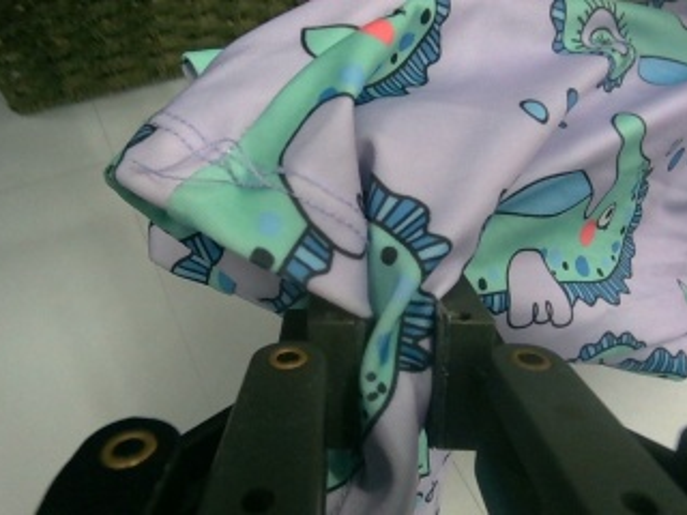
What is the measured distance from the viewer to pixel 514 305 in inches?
4.96

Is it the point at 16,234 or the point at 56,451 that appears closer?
the point at 56,451

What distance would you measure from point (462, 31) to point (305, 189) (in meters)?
0.047

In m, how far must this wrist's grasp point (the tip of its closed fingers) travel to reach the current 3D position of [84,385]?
0.172

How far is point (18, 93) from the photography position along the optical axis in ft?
0.869

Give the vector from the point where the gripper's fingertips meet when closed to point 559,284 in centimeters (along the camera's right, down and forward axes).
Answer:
(5.3, 0.1, 1.8)

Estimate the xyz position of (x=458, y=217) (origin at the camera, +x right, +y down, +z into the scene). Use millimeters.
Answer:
(20, -7, 82)

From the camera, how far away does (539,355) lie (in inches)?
2.84

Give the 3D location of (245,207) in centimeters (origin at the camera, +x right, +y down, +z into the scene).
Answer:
(-1.7, -0.9, 7.9)

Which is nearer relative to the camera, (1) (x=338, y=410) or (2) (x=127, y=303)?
(1) (x=338, y=410)

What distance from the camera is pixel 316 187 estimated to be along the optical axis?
0.265 feet

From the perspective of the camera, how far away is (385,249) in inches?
3.20

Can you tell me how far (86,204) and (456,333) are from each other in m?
0.245

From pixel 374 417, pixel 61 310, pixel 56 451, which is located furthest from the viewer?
pixel 61 310

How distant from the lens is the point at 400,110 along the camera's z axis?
0.087 metres

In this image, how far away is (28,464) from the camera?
0.197 m

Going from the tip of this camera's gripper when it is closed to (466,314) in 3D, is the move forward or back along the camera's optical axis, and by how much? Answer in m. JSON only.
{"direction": "back", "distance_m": 0.035}

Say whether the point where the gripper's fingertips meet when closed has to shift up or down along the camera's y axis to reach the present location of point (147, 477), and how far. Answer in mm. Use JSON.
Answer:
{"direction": "down", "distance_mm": 18}

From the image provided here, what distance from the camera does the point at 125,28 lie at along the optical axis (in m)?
0.263

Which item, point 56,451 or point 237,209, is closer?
point 237,209

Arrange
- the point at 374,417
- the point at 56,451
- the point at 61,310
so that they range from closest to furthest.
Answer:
the point at 374,417, the point at 56,451, the point at 61,310

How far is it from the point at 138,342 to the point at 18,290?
0.220 feet

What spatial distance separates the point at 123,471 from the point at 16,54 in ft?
0.924

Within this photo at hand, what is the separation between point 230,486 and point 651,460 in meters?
0.045

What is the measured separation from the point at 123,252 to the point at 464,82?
0.697 feet

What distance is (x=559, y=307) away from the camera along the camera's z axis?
5.06 inches

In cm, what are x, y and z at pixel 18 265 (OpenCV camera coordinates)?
(-16.7, 0.4, 23.6)
